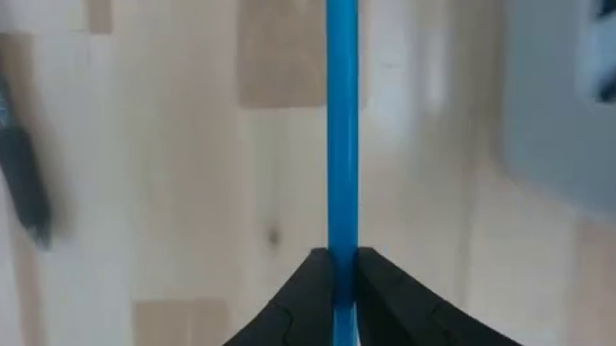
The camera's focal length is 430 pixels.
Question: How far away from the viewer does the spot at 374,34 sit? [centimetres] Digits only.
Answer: 15.8

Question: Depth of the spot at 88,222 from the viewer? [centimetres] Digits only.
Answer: 16.0

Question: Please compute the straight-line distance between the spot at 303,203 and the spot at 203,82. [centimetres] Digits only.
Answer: 5.8

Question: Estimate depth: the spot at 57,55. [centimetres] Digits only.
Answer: 15.2

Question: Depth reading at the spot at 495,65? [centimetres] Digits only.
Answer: 16.1

